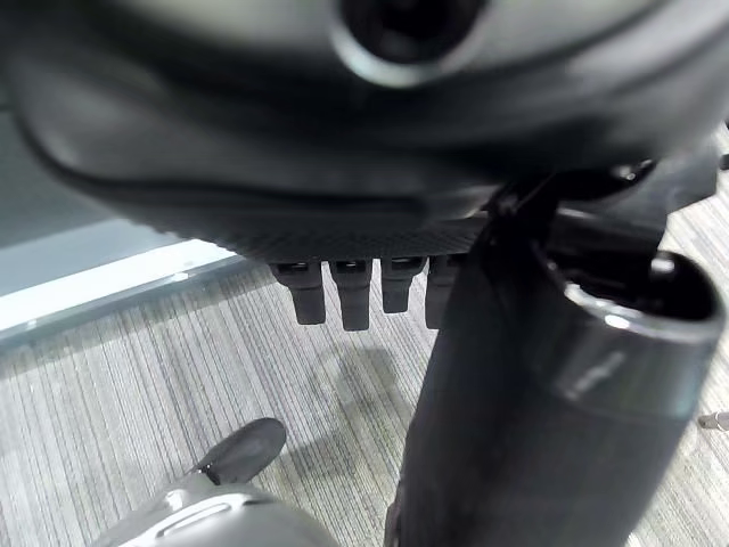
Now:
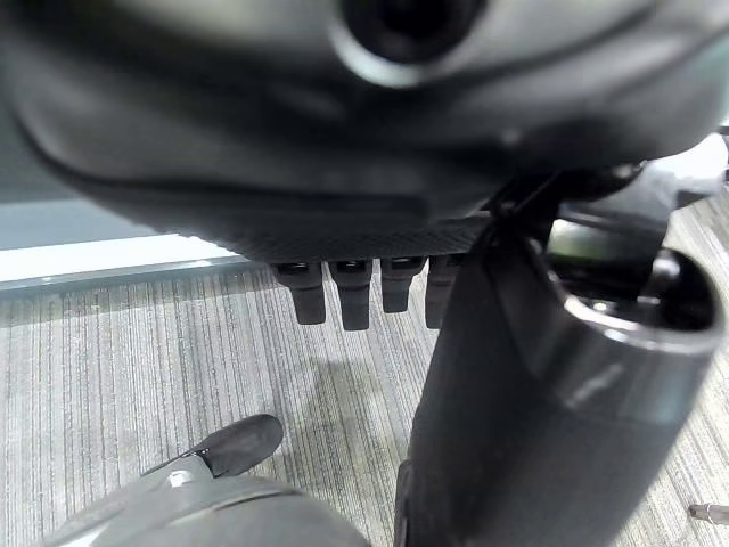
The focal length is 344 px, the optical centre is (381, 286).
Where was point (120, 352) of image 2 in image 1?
[103, 388]
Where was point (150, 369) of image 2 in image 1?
[138, 399]
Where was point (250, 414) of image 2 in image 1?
[248, 420]
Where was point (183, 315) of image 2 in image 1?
[159, 338]
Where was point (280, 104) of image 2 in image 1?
on the gripper
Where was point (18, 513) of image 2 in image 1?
out of view
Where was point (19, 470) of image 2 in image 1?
[32, 522]
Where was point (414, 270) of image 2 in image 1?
on the gripper
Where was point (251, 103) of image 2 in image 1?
on the gripper
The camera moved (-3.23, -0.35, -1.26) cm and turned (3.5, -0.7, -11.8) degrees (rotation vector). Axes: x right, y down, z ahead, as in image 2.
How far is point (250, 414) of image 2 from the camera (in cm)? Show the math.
Match in image 1: (248, 420)
Lens distortion: small
Corrected for the turn = (248, 420) rotated by (-3.5, 0.7, 11.8) degrees = (223, 413)
Shift in x = 223 - 250 = -27 px
Pixels from centre = 223 - 381 = -158 px
Depth = (focal length * move right - pixels from centre * move ahead) / shift = (344 * (-3.23) - (-158) * (-1.26)) / (-27) = (-1111.12 - 199.08) / (-27) = -1310.2 / (-27) = 48.5 cm
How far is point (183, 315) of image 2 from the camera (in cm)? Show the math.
Match in image 1: (159, 338)
Lens distortion: small
Corrected for the turn = (159, 338) rotated by (-3.5, 0.7, 11.8) degrees = (155, 313)
Shift in x = 155 - 183 = -28 px
Pixels from centre = 155 - 381 = -226 px
Depth = (focal length * move right - pixels from centre * move ahead) / shift = (344 * (-3.23) - (-226) * (-1.26)) / (-28) = (-1111.12 - 284.76) / (-28) = -1395.88 / (-28) = 49.9 cm
